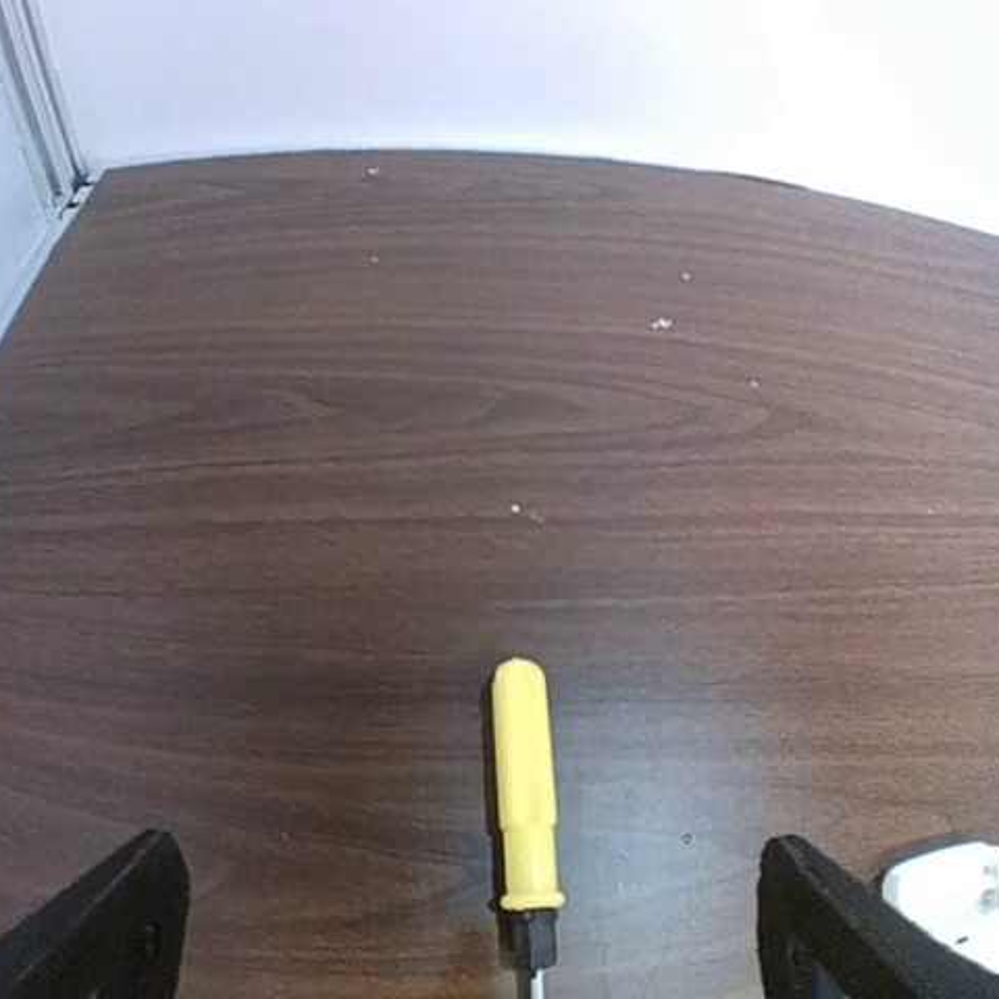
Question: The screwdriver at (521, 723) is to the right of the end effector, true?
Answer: Yes.

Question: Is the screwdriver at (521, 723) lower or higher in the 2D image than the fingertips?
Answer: Higher.

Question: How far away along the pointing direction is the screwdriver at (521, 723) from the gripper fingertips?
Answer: 10.6 centimeters.

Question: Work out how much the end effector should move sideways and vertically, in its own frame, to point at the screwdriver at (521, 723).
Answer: Right 1.6 centimeters, down 6.0 centimeters.

